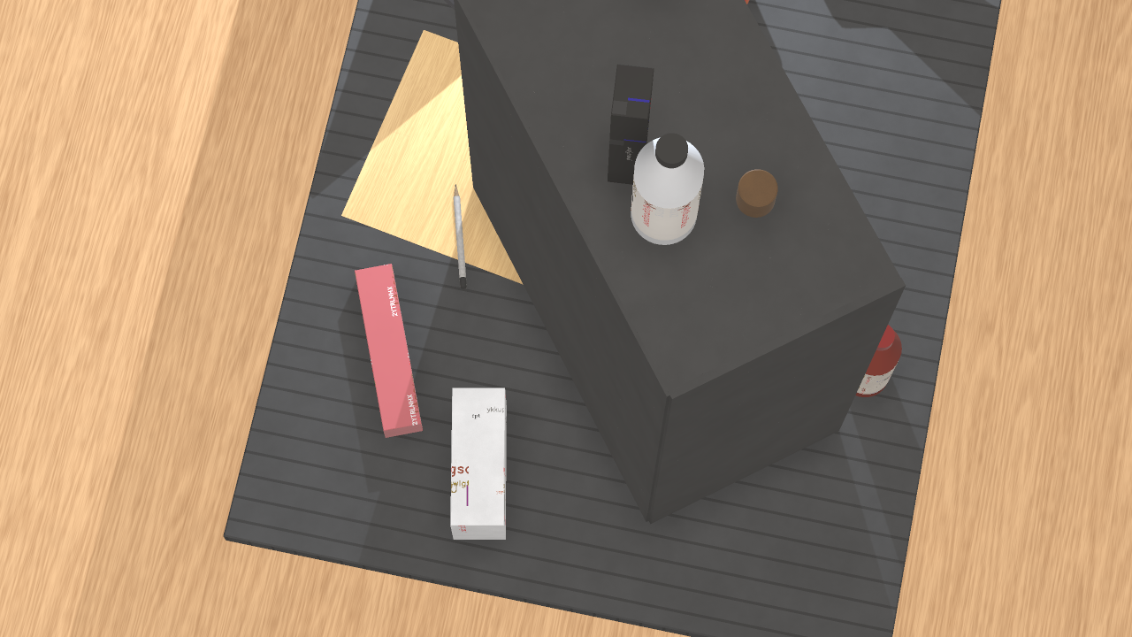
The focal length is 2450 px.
Q1. How far from the camera would you say the pen at pixel (460, 240) is? (in cm) Return JSON.
A1. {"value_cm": 305}

Q2. At what distance from the camera does the box at pixel (388, 350) appear? (in cm) Return JSON.
A2. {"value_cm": 298}

Q3. Checking: how far is the surface at (853, 172) from my camera right now? (in cm) Return JSON.
A3. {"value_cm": 308}

Q4. In this picture, how far from the camera is the surface at (1032, 47)? (in cm) Return JSON.
A4. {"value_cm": 396}

Q5. How far is the surface at (940, 327) from where the picture was taken? (in cm) Return JSON.
A5. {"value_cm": 302}

Q6. Could you work out the distance between the pen at pixel (460, 240) and the box at pixel (388, 350)? (in cm) Return JSON.
A6. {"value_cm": 18}

